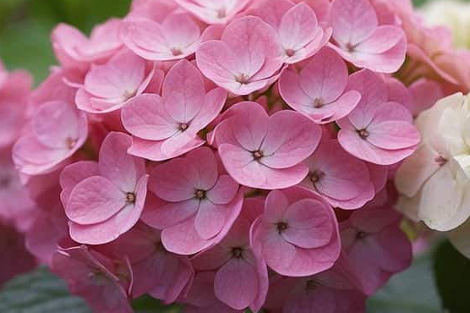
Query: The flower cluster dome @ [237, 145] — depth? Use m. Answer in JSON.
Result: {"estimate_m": 0.464}
